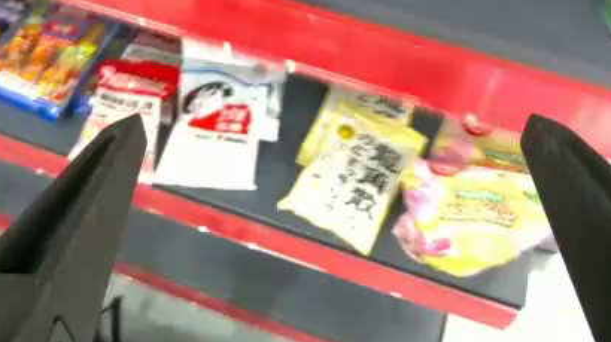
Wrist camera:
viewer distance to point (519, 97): 27 centimeters
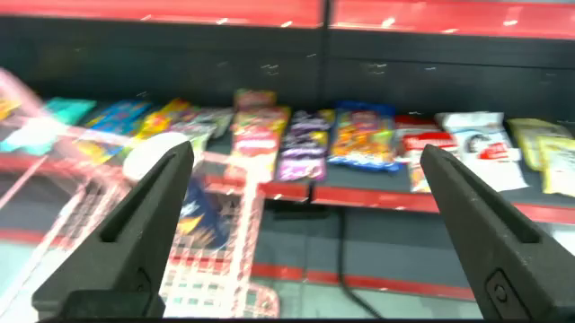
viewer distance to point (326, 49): 75 centimeters
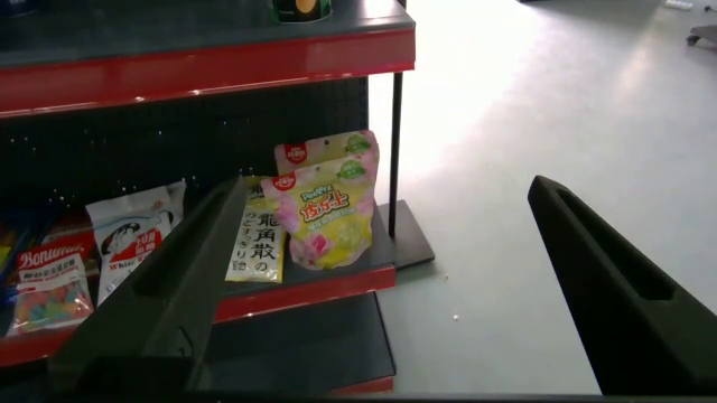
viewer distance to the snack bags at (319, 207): 59 centimeters
